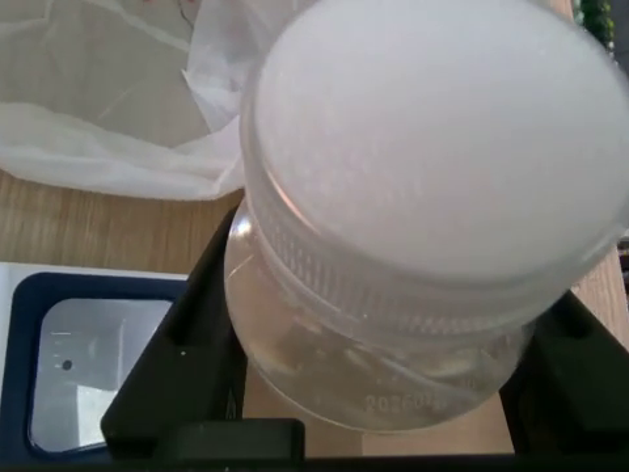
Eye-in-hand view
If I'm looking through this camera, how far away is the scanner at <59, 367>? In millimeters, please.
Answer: Roughly 182 mm from the viewpoint.
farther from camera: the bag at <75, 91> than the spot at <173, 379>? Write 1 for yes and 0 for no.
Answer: 1
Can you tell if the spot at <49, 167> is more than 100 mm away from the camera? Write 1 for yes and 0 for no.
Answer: 1
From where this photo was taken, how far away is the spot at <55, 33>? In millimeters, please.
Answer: Depth: 252 mm.
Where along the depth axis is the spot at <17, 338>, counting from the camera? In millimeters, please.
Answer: Roughly 172 mm from the viewpoint.
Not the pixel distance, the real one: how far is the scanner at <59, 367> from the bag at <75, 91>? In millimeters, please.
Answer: I'd say 165 mm.
